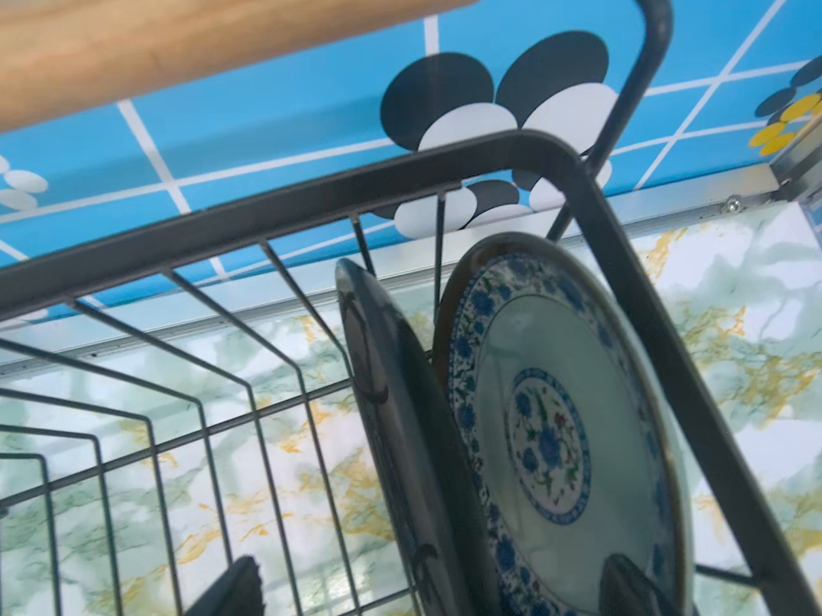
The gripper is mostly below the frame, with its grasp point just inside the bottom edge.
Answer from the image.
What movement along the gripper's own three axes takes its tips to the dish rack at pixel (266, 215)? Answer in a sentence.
The TCP reaches the dish rack after a tool-frame translation of 0.039m to the left, 0.063m up and 0.047m forward.
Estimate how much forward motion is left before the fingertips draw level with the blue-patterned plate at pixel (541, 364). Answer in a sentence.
The fingertips would draw level with the blue-patterned plate at pixel (541, 364) after a forward move of 0.073m.
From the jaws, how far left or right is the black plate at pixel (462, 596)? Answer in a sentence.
The left/right gap between the gripper fingers and the black plate at pixel (462, 596) measures 0.009m to the right.
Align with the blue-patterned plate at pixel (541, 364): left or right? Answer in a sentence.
To grasp the blue-patterned plate at pixel (541, 364), the jaws have to slide right.
